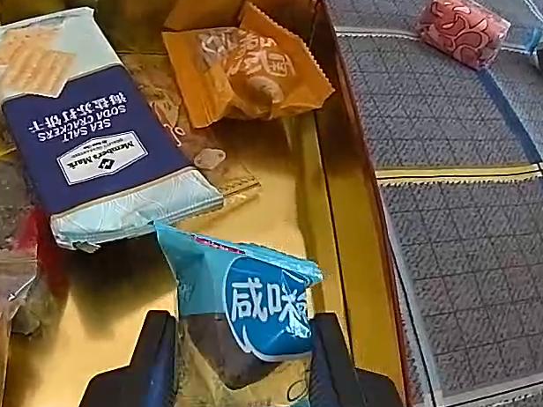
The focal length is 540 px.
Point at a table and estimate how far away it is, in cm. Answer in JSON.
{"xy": [512, 297], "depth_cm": 21.9}
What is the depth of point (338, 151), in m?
0.222
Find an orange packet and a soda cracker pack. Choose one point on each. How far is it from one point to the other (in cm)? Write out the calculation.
Orange packet: at (243, 72), depth ≈ 23.4 cm
Soda cracker pack: at (89, 129), depth ≈ 19.1 cm
Offset in the image plane ≈ 6.3 cm
Depth offset = 23.4 - 19.1 = 4.3 cm
Distance = sqrt(offset in the image plane^2 + depth offset^2) = sqrt(6.3^2 + 4.3^2) = 7.6 cm
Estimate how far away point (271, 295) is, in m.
0.116
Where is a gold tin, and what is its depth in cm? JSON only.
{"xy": [362, 156], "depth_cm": 19.5}
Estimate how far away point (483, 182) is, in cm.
25.6
